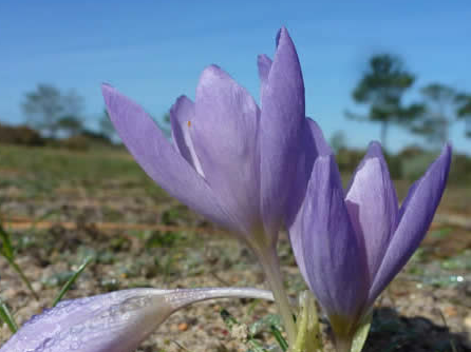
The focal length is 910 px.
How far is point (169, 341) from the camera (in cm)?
22.8
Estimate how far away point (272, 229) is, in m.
0.170
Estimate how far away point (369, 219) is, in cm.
16.0
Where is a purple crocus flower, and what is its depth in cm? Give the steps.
Pixel: (233, 152)
Edges: (107, 84), (293, 333)
Apparent size = sqrt((293 - 107)^2 + (333 - 84)^2) = 311 px
Real size ≈ 5.6 cm
Depth = focal length * real size / apparent size = 910 * 5.6 / 311 = 16.4 cm
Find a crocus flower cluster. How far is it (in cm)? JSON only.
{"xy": [252, 206], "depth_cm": 16.6}
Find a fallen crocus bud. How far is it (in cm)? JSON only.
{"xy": [74, 349], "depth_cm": 17.3}
